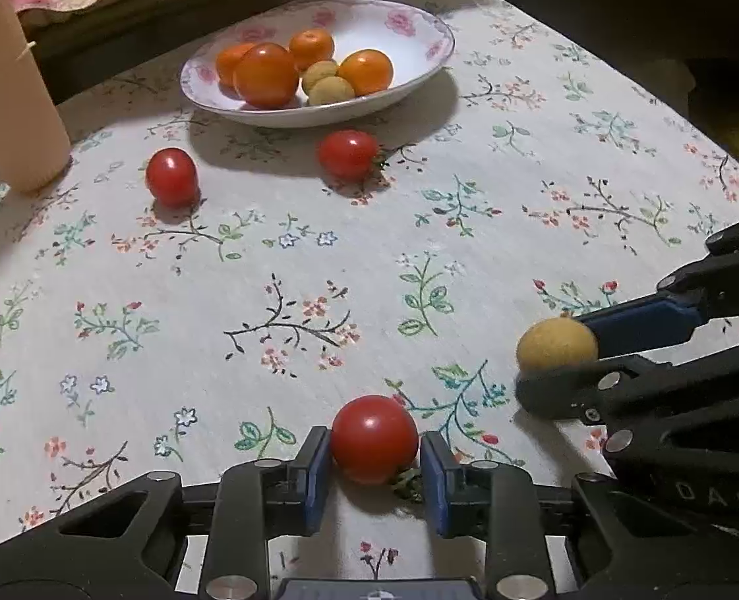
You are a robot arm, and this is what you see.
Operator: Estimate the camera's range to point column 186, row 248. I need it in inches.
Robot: 9.1 in
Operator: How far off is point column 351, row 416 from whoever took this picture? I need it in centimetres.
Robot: 14.4 cm
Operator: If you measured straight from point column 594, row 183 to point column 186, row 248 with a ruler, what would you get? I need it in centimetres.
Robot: 21.4 cm
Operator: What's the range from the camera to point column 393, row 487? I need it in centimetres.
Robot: 15.2 cm
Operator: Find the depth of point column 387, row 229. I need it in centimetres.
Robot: 23.0 cm
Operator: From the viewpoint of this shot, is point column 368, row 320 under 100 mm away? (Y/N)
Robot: N
